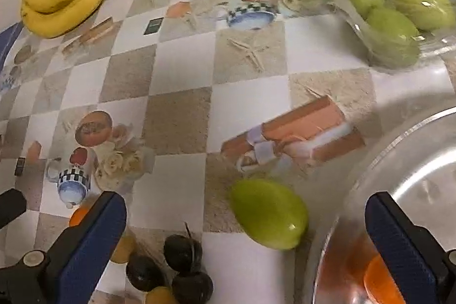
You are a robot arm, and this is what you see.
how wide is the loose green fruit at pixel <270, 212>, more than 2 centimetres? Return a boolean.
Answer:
True
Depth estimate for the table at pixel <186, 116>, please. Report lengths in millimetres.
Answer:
259 millimetres.
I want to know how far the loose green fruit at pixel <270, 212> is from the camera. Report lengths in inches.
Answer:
6.6 inches.
